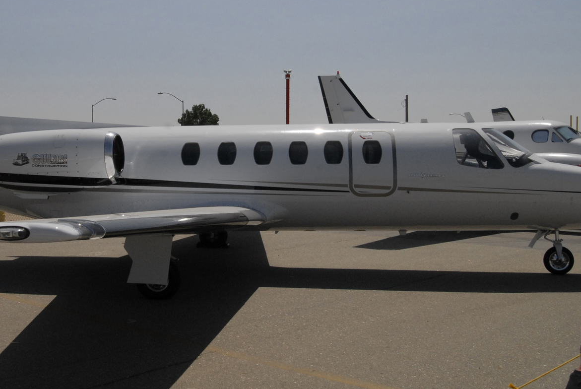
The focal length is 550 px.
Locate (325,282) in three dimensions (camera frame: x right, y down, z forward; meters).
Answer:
(0.56, 1.44, 9.38)

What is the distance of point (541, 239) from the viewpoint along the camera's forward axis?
1410 centimetres

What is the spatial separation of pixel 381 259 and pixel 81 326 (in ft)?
21.0

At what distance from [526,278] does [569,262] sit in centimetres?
78

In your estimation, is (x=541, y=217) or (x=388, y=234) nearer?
(x=541, y=217)

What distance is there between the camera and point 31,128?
10.7m

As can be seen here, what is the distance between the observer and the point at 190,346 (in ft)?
20.4

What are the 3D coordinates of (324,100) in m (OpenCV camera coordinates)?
(1.42, -4.07, 24.07)

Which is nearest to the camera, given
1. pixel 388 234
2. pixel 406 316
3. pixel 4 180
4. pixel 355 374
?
pixel 355 374

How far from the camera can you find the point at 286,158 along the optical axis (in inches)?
384

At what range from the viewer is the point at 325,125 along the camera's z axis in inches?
405

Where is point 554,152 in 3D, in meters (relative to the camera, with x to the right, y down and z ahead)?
(7.66, -1.27, 17.13)

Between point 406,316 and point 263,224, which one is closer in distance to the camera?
point 406,316

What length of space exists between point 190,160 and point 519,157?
566 centimetres

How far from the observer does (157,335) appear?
6.61m

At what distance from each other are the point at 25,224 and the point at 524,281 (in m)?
7.74

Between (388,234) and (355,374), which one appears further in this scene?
(388,234)

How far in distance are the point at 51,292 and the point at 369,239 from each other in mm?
8185

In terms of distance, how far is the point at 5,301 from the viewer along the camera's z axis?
25.8 feet

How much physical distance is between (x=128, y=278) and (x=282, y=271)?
9.58ft

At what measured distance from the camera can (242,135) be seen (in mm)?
10027

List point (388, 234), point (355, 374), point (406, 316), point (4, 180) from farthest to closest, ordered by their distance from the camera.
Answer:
point (388, 234) → point (4, 180) → point (406, 316) → point (355, 374)

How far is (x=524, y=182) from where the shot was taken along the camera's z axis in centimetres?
969
